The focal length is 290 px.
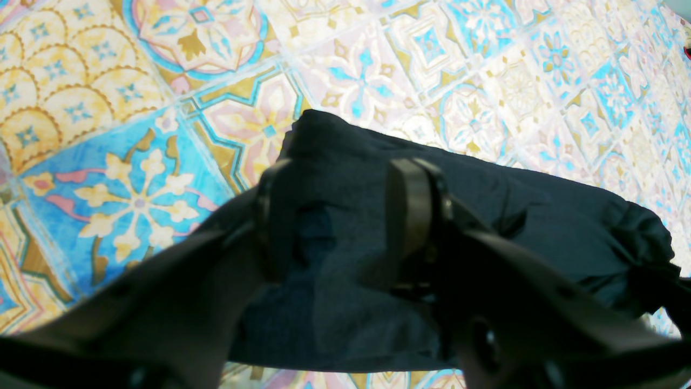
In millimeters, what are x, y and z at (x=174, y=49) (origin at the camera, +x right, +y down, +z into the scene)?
(-115, -96, 189)

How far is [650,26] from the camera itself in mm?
485

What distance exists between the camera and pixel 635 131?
16.10 inches

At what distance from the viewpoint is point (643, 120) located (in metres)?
0.425

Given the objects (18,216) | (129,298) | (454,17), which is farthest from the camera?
(454,17)

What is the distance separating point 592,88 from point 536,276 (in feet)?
1.474

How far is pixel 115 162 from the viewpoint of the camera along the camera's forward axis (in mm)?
169

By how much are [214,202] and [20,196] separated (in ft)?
0.307

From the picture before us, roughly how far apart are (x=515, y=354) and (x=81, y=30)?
0.851 ft

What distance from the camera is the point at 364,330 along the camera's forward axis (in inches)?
7.05

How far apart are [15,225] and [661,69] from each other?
0.799 meters

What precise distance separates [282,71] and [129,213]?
0.137 m

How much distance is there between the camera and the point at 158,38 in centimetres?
18.6

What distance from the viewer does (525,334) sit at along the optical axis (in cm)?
6.1

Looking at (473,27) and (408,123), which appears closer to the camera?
(408,123)

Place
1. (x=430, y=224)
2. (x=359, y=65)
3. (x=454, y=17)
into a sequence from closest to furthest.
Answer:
(x=430, y=224)
(x=359, y=65)
(x=454, y=17)

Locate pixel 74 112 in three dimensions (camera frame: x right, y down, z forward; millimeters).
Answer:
(-157, -49, 164)

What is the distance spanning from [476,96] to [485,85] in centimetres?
2.0

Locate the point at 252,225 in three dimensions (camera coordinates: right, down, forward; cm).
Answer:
(-2.9, 0.8, 8.6)

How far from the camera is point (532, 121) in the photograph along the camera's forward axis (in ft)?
1.049

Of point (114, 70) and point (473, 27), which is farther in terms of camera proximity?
point (473, 27)

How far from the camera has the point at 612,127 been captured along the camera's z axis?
38.6 cm

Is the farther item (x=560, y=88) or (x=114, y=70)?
(x=560, y=88)
